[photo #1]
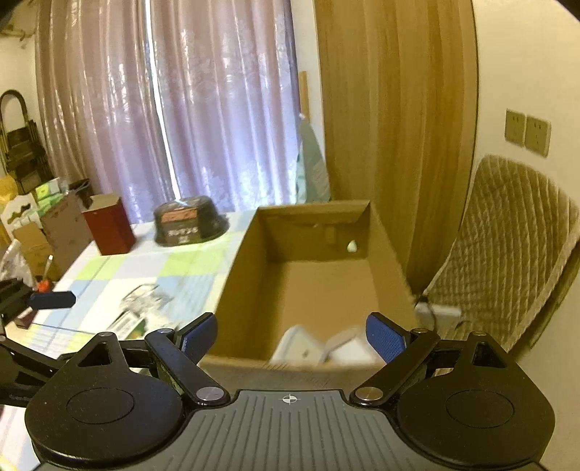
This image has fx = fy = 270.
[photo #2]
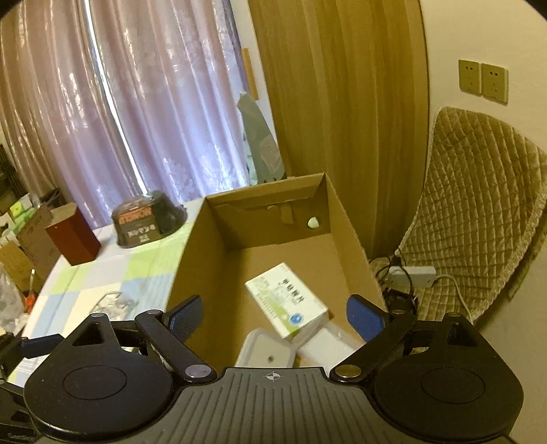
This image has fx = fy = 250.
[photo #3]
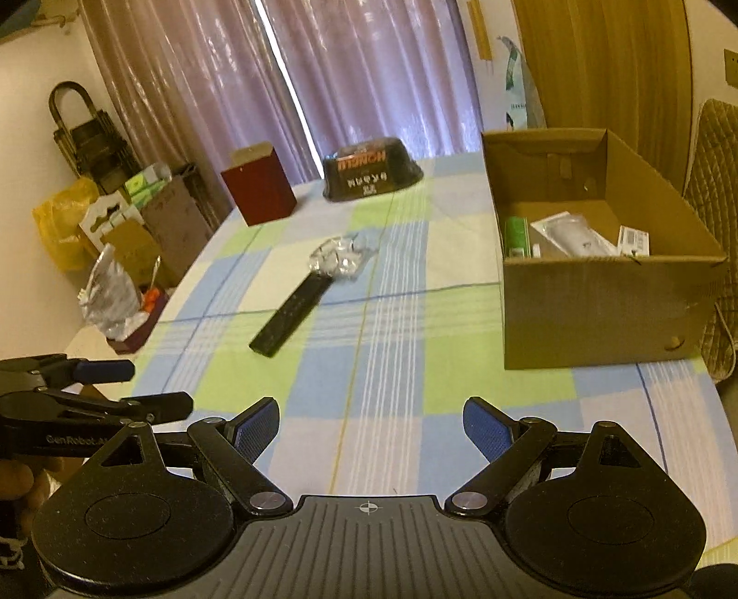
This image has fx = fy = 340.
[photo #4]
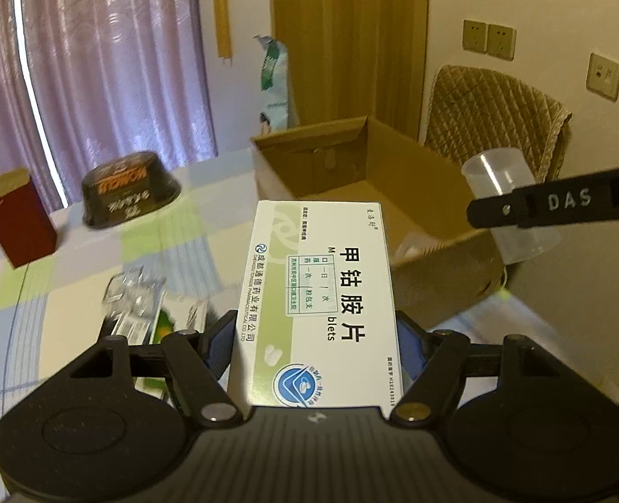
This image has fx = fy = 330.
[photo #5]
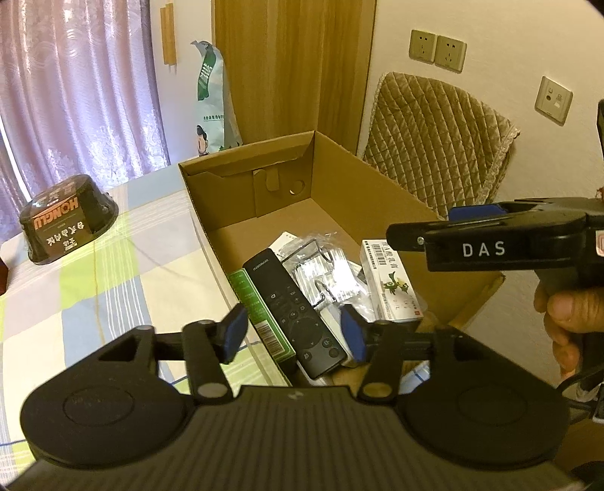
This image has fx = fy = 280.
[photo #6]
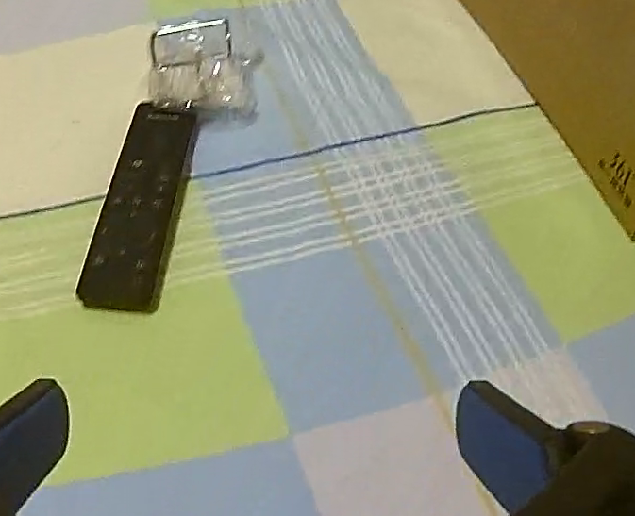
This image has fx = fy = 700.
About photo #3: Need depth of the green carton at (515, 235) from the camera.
~35.8 centimeters
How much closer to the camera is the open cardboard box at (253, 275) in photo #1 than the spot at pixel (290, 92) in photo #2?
12.9 centimeters
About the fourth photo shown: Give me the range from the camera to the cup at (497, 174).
~18.1 centimeters
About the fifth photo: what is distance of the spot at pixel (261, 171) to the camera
~39.3 centimeters
